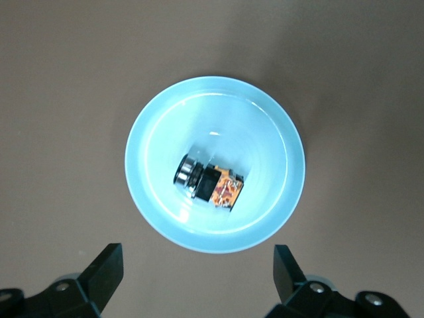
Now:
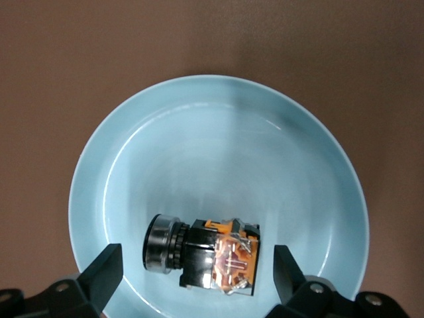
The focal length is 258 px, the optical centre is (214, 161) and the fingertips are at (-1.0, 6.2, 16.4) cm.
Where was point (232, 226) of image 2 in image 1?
[228, 172]
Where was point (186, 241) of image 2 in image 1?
[201, 173]
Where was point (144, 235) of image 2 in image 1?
[177, 165]
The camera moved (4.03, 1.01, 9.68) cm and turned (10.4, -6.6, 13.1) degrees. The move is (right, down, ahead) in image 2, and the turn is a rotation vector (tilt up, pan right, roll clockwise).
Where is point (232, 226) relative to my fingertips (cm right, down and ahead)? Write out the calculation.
In image 1: (228, 172)
Lens distortion: small
With the camera's turn undone = (228, 172) rotated by (-10.4, 6.6, -13.1) degrees = (266, 213)
Shift in x = 266 − 232 = 34 px
Pixels from centre = 266 − 214 = 52 px
Depth = (focal length × move right − pixels from centre × move ahead) ÷ shift = (258 × 4.03 − 52 × 9.68) ÷ 34 = (1039.74 − 503.36) ÷ 34 = 536.38 ÷ 34 = 15.8 cm
Right of the camera = (x − centre x) × depth ÷ focal length = (232 − 214) × 15.8 ÷ 258 = 1.1 cm
Down from the camera = (y − centre y) × depth ÷ focal length = (226 − 161) × 15.8 ÷ 258 = 4.0 cm
From the fingertips = (right, down, depth) − fingertips = (1.1, 4.0, 15.8) − (-1.0, 6.2, 16.4) = (2.1, -2.2, -0.6) cm
Would closing now pinch that exact spot? no
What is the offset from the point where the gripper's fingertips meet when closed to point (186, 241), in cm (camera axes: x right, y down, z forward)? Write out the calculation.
In image 1: (201, 173)
Lens distortion: small
With the camera's turn undone = (201, 173) rotated by (-10.4, 6.6, -13.1) degrees = (239, 220)
Shift in x = 239 − 186 = 53 px
Pixels from centre = 239 − 214 = 25 px
Depth = (focal length × move right − pixels from centre × move ahead) ÷ shift = (258 × 4.03 − 25 × 9.68) ÷ 53 = (1039.74 − 242) ÷ 53 = 797.74 ÷ 53 = 15.1 cm
Right of the camera = (x − centre x) × depth ÷ focal length = (186 − 214) × 15.1 ÷ 258 = -1.6 cm
Down from the camera = (y − centre y) × depth ÷ focal length = (241 − 161) × 15.1 ÷ 258 = 4.7 cm
From the fingertips = (right, down, depth) − fingertips = (-1.6, 4.7, 15.1) − (-1.0, 6.2, 16.4) = (-0.6, -1.5, -1.3) cm
Would closing now pinch that exact spot? maybe
